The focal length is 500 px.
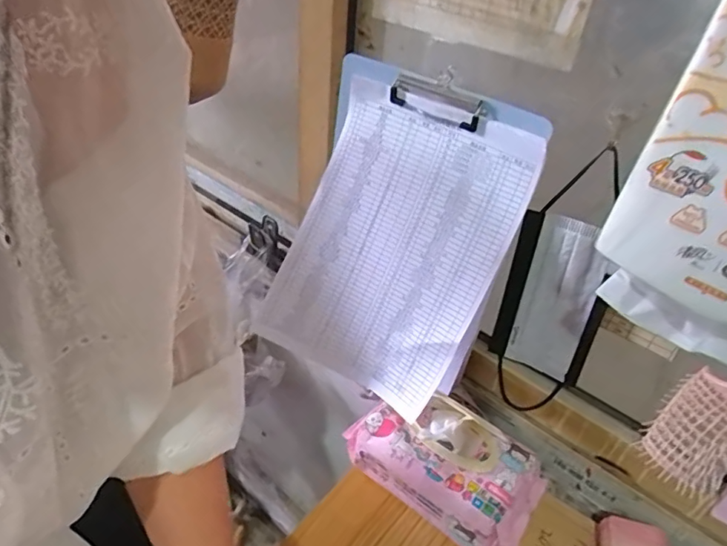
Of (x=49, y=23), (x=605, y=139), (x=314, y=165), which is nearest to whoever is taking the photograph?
(x=49, y=23)

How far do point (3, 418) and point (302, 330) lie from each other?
0.358 meters

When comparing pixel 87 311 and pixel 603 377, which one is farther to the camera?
pixel 603 377

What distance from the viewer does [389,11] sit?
0.485 meters

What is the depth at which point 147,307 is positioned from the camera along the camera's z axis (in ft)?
0.852

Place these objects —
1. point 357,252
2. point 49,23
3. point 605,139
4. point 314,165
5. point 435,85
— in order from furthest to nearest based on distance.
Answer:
point 314,165, point 357,252, point 435,85, point 605,139, point 49,23

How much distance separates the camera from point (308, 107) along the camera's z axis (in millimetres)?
571

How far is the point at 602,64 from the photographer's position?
0.399 meters

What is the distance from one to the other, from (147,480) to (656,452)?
44.9 cm

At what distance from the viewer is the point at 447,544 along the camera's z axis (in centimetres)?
51.1

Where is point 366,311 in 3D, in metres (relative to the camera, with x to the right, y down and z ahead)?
(0.004, 0.041, 0.538)

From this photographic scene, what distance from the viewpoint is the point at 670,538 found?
506 millimetres

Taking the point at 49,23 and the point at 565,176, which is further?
the point at 565,176

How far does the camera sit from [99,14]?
20.4 cm

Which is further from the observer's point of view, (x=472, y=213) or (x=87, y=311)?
(x=472, y=213)

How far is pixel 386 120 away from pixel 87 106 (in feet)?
1.120

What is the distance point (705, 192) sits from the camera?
28.9 cm

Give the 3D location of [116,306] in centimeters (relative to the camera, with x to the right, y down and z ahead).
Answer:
(-12.5, 1.7, 25.7)

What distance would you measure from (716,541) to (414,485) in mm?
290

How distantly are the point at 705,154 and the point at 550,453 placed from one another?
1.263ft

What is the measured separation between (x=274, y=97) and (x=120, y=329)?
1.821ft

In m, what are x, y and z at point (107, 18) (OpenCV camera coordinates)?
(-0.104, -0.104, 0.205)

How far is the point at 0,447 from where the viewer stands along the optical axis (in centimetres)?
20.2
